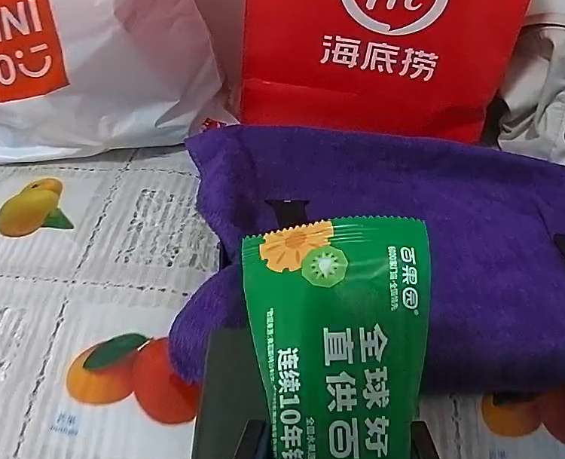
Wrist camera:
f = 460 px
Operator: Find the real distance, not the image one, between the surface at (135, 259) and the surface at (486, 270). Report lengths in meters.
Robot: 0.252 m
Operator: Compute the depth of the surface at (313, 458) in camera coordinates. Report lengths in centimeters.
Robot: 9.8 cm
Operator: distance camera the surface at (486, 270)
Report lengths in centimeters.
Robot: 32.1 cm
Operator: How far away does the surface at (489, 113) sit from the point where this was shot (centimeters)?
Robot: 45.2 cm
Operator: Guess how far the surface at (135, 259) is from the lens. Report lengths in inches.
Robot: 11.9 in
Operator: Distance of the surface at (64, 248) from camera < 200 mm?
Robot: no
